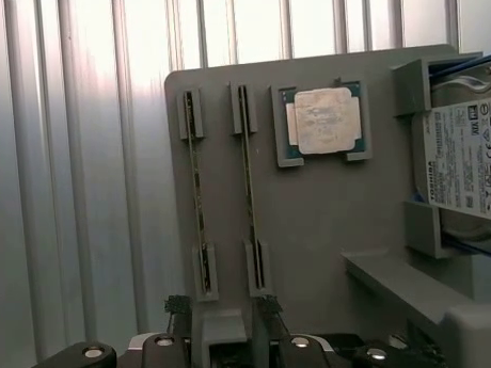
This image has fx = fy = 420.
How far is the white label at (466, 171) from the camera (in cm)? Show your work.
Physical size: about 6.2 cm
Endpoints: (461, 103), (470, 215)
Apparent size = sqrt((470 - 461)^2 + (215 - 103)^2) = 112 px
Depth = focal length * physical size / apparent size = 420 * 6.2 / 112 = 23.2 cm
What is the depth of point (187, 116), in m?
0.277
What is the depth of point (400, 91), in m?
0.285
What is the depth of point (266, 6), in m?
0.302
